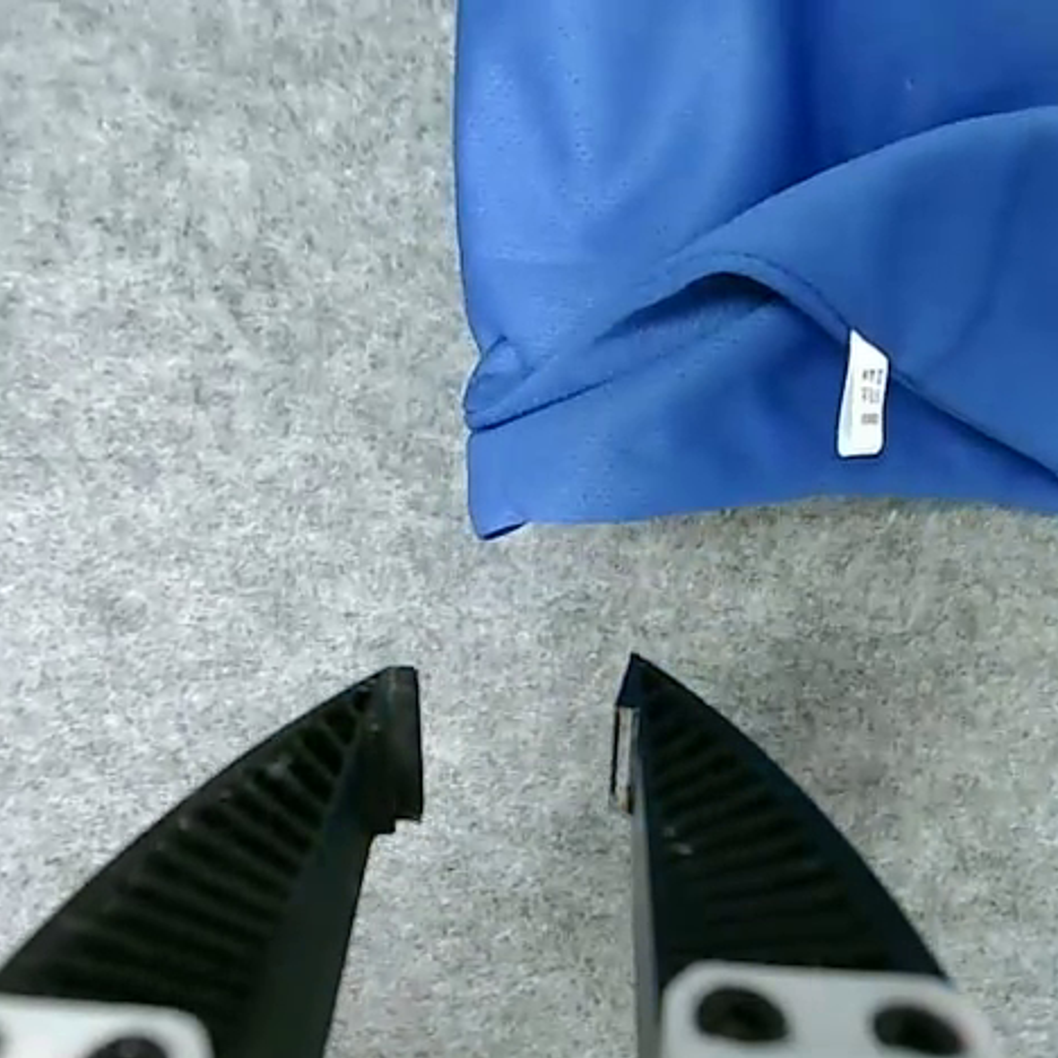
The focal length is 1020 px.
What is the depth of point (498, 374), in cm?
19.4
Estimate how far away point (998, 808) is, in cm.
24.2
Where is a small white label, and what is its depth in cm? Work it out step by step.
Location: (864, 399)
Opposite edges: (858, 456), (867, 341)
Size in the image = sqrt((867 - 858)^2 + (456 - 341)^2) = 115 px
Physical size ≈ 2.2 cm
Distance = focal length * physical size / size in the image = 1020 * 2.2 / 115 = 19.5 cm
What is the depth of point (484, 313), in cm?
19.3
